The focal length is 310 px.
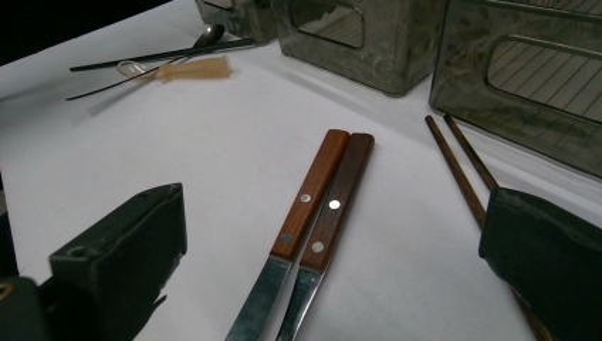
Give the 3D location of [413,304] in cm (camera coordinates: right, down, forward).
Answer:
(5.0, 5.9, 13.6)

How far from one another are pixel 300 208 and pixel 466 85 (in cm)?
12.5

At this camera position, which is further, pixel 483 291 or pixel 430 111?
pixel 430 111

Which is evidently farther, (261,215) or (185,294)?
(261,215)

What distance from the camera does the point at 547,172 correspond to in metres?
0.170

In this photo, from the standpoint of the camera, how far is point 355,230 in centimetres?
16.6

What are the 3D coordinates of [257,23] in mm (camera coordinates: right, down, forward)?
(-46, -156, 326)

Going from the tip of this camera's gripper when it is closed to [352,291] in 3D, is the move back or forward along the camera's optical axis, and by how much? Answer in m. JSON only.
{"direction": "forward", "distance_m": 0.032}

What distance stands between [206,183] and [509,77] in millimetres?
196

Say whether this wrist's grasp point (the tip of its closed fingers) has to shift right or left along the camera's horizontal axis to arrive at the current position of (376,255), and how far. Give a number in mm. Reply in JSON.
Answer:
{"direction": "right", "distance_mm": 29}

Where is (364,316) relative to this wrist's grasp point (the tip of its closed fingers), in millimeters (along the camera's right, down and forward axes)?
(19, 58, 24)

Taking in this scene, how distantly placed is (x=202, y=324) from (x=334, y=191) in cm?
9.4

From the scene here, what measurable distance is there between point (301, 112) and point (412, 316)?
0.164 metres

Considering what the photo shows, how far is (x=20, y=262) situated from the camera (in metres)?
0.191

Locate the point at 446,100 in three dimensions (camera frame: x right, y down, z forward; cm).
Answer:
(9.7, -4.7, 20.4)

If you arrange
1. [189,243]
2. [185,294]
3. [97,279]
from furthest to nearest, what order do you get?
[189,243], [185,294], [97,279]

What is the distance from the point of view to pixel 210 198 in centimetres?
20.0

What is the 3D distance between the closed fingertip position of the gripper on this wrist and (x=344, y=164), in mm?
77

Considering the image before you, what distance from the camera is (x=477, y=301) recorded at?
132 mm

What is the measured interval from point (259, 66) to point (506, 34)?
21.8 centimetres

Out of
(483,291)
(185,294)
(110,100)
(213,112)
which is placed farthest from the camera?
(110,100)

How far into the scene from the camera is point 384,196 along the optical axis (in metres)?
0.178

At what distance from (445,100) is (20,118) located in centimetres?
41.1

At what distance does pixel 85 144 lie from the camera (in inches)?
10.63

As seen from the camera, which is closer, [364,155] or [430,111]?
[364,155]

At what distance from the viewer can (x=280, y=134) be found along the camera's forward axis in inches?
9.13

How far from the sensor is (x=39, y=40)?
480 mm
